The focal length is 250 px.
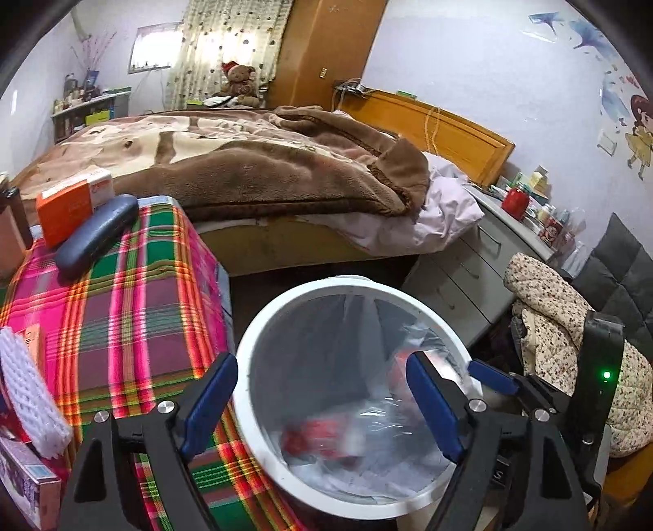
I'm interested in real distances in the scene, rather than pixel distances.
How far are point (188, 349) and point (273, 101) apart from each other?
2.484m

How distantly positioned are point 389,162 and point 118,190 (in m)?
0.833

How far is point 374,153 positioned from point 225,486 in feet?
3.511

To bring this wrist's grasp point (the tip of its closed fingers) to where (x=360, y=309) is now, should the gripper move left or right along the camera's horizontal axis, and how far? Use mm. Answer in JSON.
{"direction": "right", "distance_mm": 44}

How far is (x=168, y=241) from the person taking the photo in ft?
0.836

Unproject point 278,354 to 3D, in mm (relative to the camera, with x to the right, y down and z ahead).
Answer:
(-46, 70, 250)

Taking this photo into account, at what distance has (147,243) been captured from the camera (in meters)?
0.243

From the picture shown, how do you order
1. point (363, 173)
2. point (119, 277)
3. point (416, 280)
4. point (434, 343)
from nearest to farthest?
point (119, 277), point (434, 343), point (363, 173), point (416, 280)

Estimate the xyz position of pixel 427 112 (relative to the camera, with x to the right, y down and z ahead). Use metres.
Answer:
(0.575, -0.968, 1.067)

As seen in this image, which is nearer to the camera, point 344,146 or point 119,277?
point 119,277

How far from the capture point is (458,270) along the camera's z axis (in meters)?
0.762

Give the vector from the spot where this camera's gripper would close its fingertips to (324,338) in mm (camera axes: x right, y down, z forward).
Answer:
(1, 28, 169)

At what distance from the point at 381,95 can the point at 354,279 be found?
1.690 m

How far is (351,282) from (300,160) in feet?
1.510

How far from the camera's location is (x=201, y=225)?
0.499 metres

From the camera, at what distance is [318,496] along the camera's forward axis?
122 mm

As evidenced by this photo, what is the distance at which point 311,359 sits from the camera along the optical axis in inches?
11.79

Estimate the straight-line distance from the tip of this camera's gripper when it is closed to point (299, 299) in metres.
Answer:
0.124

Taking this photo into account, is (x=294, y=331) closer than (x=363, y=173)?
Yes

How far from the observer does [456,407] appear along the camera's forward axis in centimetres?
7.3

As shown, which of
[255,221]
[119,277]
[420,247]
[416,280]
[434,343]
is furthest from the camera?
[416,280]

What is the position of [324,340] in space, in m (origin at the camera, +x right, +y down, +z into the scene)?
(0.000, 0.065, 0.300)

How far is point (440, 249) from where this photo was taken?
688mm

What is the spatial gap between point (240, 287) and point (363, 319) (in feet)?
1.558

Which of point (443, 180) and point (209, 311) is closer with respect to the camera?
point (209, 311)

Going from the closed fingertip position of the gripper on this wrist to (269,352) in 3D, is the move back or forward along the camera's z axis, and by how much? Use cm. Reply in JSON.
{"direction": "forward", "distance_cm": 9.9}

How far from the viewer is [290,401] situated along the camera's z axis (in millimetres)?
273
